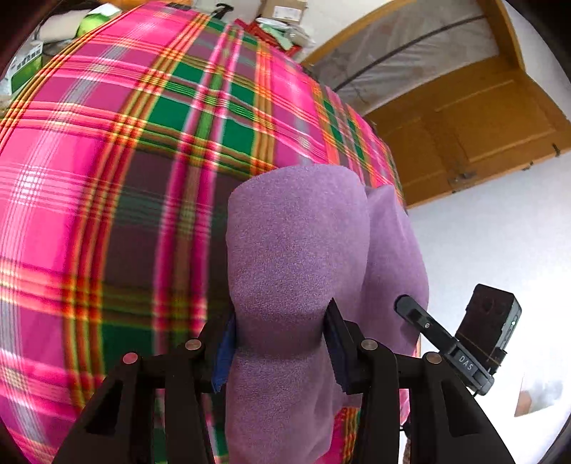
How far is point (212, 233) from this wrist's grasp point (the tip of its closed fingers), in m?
0.081

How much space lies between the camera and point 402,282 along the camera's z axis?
0.582 feet

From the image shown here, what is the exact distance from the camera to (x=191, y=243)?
15.5 cm

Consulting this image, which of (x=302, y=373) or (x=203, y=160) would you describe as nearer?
(x=302, y=373)

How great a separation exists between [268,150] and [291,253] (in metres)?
0.162

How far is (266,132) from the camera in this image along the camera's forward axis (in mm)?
235

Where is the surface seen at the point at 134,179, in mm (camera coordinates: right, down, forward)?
(-113, -50, 132)

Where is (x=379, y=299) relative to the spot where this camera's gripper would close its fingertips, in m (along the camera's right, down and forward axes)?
(0.084, 0.013, 0.047)

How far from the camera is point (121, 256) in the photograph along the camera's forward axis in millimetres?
119

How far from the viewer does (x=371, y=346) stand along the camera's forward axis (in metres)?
0.077

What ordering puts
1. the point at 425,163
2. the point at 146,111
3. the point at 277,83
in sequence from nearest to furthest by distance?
the point at 146,111
the point at 277,83
the point at 425,163

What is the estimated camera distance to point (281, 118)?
26.0 centimetres

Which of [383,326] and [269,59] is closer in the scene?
[383,326]

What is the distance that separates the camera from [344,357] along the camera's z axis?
3.01 inches

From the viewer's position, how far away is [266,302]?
0.338 feet

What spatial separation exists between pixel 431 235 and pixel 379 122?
100.2 cm

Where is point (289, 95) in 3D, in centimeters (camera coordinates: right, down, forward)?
(0.9, -23.9, 29.4)

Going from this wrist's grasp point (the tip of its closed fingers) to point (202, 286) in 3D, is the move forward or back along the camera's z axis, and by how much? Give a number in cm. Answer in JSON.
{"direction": "forward", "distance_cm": 2.2}

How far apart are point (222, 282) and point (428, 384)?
0.149 meters

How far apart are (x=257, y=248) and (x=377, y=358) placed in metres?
0.078

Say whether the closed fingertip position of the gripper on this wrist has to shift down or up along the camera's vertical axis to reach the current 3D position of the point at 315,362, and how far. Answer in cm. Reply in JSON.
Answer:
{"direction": "down", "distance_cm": 2.9}

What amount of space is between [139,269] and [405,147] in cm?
158.4

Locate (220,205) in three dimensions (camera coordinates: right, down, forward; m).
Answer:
(-0.054, -0.033, 0.178)

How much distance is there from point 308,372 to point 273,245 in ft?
0.234

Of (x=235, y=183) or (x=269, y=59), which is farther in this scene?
(x=269, y=59)

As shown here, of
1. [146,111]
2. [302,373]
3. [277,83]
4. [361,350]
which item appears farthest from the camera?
[277,83]

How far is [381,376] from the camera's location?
6.1 cm
